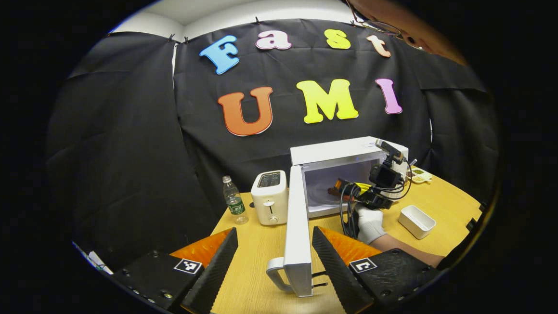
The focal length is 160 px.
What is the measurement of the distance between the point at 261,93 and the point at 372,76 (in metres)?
0.73

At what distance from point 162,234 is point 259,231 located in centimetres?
52.6

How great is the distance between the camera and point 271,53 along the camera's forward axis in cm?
71.3

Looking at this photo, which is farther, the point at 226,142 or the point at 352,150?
the point at 226,142

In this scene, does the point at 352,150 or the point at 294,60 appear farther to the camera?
the point at 294,60

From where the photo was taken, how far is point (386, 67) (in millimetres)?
693

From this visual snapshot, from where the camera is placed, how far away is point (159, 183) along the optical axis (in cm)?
55.0

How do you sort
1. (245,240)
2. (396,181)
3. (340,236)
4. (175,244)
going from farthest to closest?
1. (175,244)
2. (245,240)
3. (396,181)
4. (340,236)

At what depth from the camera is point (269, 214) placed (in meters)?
0.46

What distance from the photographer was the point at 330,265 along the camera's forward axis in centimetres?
8.2

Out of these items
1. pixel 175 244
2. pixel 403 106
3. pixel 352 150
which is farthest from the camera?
pixel 403 106

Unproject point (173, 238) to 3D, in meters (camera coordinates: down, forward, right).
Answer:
(0.461, 0.537, -0.541)

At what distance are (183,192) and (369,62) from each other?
56.55 inches

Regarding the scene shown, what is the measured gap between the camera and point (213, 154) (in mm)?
763

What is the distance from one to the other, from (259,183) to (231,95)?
56.0cm

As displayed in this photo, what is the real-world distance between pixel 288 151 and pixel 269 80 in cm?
46.0

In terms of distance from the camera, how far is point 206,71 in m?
0.69

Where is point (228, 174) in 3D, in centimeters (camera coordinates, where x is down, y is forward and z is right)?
(10.7, 80.1, -27.3)

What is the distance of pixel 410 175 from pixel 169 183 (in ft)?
3.87

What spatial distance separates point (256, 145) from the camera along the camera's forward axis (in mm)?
798

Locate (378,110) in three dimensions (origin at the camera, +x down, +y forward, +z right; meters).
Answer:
(-0.338, 0.780, 0.624)

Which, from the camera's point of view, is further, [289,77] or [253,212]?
[289,77]

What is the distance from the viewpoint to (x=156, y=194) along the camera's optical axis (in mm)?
524
